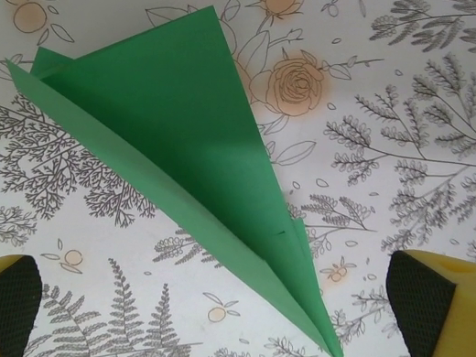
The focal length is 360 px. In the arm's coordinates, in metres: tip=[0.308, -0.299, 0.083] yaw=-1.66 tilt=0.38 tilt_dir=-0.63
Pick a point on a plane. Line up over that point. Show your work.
Plane: at (184, 146)
Spot straight below the gripper: (185, 206)
Gap right in the image ≈ 0.001 m
Gap up in the image ≈ 0.024 m
Image right, in the arm's axes = (cos(yaw), sin(yaw)) = (cos(-1.66), sin(-1.66)) = (-0.089, -0.996)
Image up, in the arm's axes = (-sin(yaw), cos(yaw)) = (0.996, -0.089)
Move = gap right × image right + gap up × image up = 0.001 × (-0.089, -0.996) + 0.024 × (0.996, -0.089) = (0.024, -0.003) m
Goal = tip + move = (0.308, -0.299) + (0.024, -0.003) = (0.332, -0.302) m
Distance to move = √(0.024² + (-0.003)²) = 0.024 m
Lined up before the move (within 0.02 m)? 0.024 ≥ 0.02, so no
